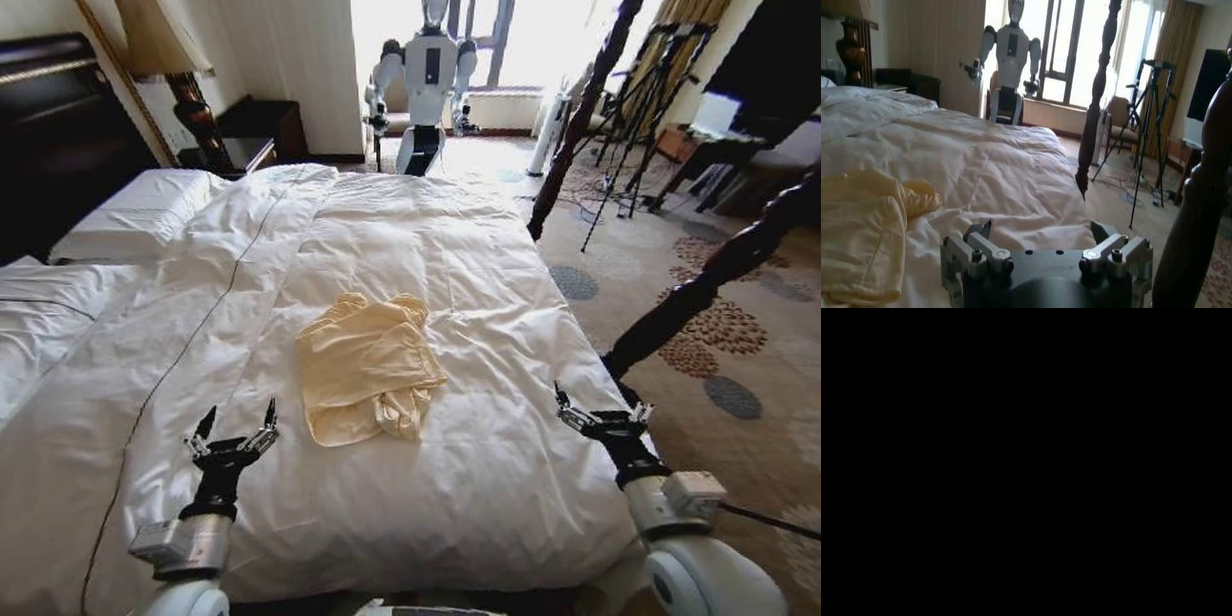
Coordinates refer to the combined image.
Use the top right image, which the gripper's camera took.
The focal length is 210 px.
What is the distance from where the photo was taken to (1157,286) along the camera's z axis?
512 millimetres

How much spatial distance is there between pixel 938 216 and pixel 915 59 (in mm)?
3345

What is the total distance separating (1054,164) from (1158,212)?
1.650 m

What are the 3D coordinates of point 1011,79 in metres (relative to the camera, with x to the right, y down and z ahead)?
(-0.154, -0.523, 1.858)

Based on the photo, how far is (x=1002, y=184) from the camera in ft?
2.565

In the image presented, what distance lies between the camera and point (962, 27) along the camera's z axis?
325.9cm

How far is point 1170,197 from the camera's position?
2.451m

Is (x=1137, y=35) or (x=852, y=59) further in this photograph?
(x=1137, y=35)

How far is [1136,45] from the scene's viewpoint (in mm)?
4286

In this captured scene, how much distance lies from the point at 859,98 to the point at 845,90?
12.2 cm

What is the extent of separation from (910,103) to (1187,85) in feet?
15.979

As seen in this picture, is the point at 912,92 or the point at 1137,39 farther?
the point at 1137,39

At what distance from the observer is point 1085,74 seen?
4513 millimetres

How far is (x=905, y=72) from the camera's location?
301.5 centimetres

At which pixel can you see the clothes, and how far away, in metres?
(865,225), 0.438 metres

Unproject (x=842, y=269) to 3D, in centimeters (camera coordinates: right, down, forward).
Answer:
(-32.4, 14.6, 36.0)

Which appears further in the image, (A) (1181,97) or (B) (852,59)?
(A) (1181,97)

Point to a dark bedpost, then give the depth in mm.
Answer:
(1097, 96), 1262 mm

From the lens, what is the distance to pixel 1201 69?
330.1 centimetres
